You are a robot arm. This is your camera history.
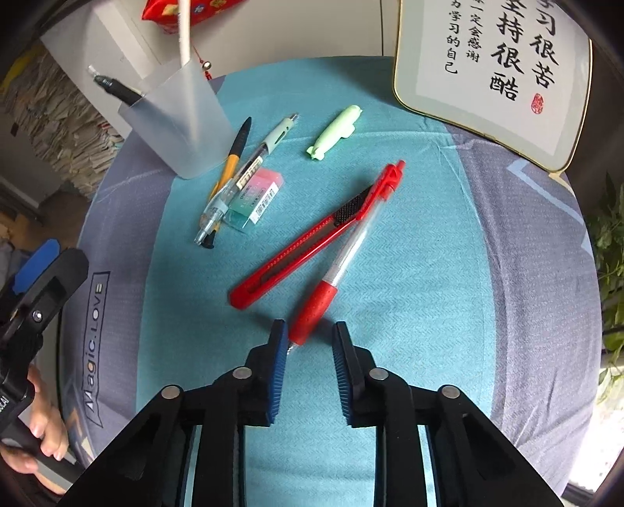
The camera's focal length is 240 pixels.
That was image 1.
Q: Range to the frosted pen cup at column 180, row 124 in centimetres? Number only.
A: 13.4
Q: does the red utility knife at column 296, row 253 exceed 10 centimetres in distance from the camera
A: yes
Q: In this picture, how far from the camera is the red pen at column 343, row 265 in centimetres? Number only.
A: 13.6
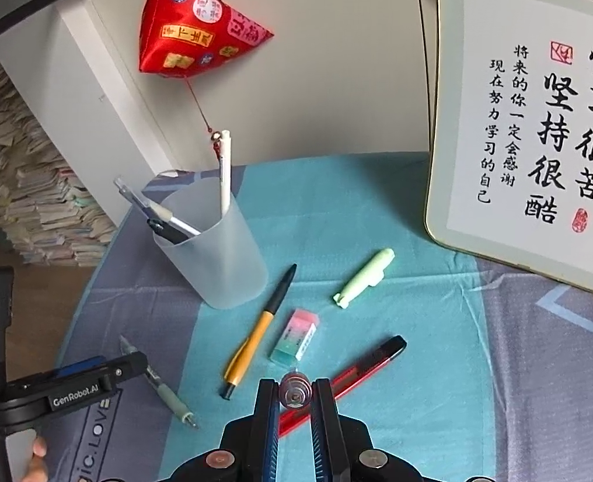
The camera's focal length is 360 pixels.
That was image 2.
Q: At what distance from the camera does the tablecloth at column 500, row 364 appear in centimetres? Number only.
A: 22.4
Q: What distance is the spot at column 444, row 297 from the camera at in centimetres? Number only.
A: 27.3
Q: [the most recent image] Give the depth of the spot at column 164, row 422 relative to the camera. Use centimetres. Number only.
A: 25.7
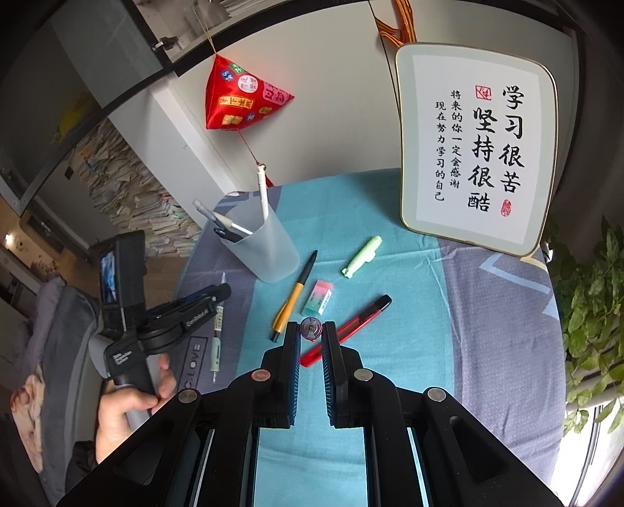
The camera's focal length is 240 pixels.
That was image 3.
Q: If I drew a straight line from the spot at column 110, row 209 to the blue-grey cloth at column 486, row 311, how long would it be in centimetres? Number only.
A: 171.0
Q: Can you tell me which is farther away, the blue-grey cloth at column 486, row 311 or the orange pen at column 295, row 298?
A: orange pen
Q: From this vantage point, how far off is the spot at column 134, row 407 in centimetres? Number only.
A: 13.2
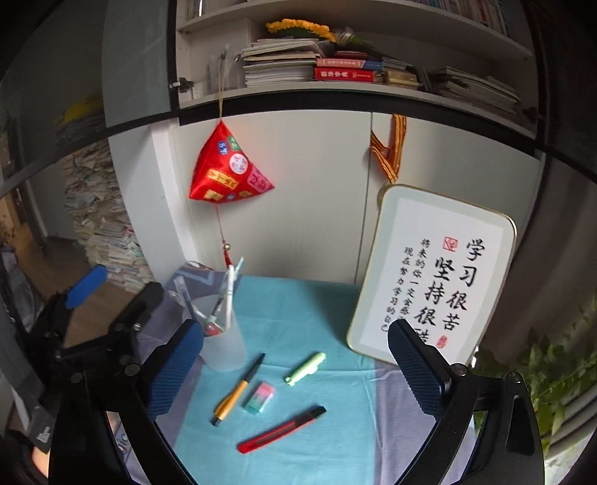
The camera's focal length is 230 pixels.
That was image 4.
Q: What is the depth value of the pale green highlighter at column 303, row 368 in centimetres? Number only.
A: 28.9
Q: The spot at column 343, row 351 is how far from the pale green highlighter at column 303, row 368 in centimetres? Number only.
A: 6.9
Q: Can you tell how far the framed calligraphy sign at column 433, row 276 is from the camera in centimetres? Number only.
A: 25.2
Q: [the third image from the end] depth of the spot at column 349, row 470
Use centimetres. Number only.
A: 6.8
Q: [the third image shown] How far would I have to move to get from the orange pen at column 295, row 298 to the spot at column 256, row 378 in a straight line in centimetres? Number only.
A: 22.1
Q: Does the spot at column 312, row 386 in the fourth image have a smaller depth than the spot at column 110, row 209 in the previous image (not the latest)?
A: yes
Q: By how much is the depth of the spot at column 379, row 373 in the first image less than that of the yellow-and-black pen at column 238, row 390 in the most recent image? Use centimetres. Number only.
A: 18.8
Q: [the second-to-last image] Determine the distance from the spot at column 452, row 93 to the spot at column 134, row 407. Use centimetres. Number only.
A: 42.3
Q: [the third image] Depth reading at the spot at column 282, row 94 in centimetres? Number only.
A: 43.4
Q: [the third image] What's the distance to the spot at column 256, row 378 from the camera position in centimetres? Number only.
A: 7.7
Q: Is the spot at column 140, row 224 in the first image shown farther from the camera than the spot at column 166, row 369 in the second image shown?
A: no
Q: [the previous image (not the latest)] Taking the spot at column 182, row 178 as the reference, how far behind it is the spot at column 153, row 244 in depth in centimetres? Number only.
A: 65.9
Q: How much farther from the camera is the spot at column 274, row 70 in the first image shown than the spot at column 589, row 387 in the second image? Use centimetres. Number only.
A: 4.7
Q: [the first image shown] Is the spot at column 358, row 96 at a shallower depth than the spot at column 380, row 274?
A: no
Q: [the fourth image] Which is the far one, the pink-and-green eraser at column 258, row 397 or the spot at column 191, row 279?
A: spot at column 191, row 279
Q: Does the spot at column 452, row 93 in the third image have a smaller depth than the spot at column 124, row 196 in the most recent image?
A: yes
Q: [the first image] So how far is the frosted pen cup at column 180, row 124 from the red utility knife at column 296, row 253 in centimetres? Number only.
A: 12.9
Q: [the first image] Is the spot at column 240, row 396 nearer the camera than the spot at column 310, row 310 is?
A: yes
